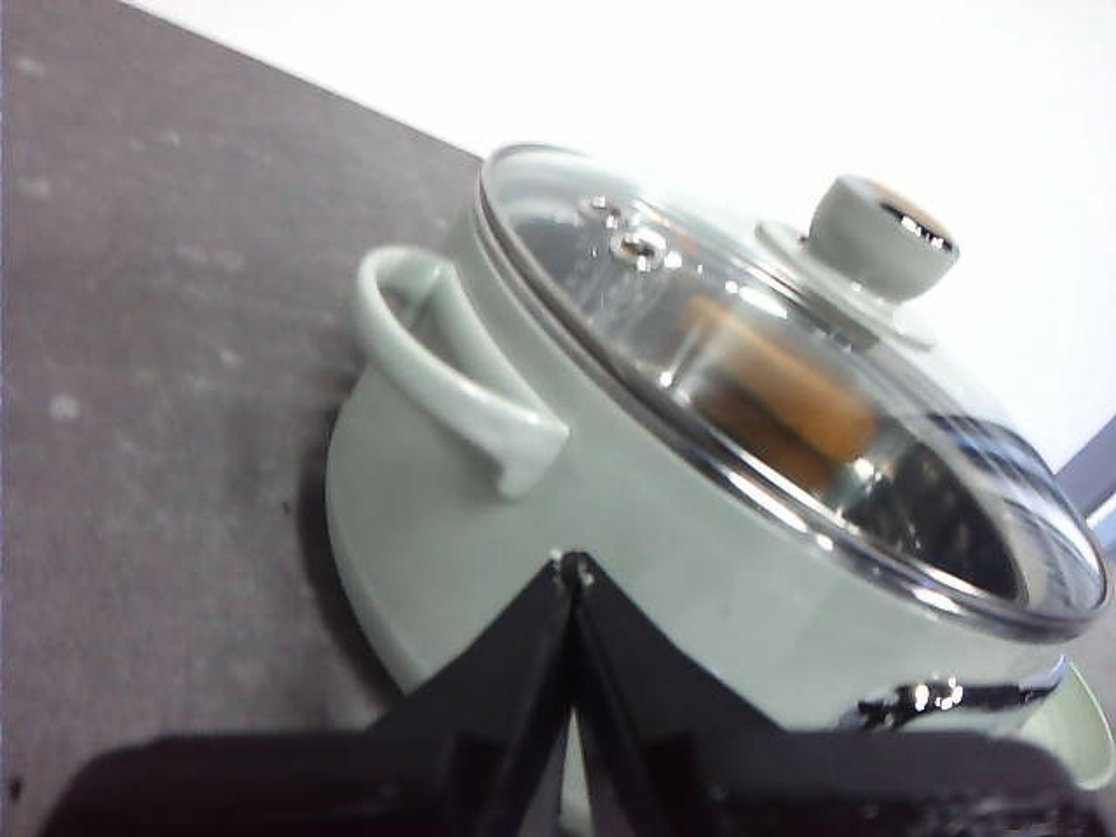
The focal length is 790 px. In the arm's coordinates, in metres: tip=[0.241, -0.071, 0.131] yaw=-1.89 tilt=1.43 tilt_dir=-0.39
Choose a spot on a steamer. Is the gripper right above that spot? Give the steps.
Steamer: pixel (611, 523)
Going straight down, the gripper lands: below the picture
Gap right in the picture ≈ 0.020 m
Gap up in the picture ≈ 0.045 m
Picture right, in the arm's axes = (cos(yaw), sin(yaw)) = (cos(-1.89), sin(-1.89)) = (-0.314, -0.949)
Picture up, in the arm's axes = (-sin(yaw), cos(yaw)) = (0.949, -0.314)
Move = gap right · picture right + gap up · picture up = 0.020 · (-0.314, -0.949) + 0.045 · (0.949, -0.314) = (0.036, -0.033) m
New position = tip + move = (0.241, -0.071) + (0.036, -0.033) = (0.277, -0.104) m
Length of the move = √(0.036² + (-0.033)²) = 0.049 m
Lined up (within 0.02 m)? 0.049 ≥ 0.02, so no
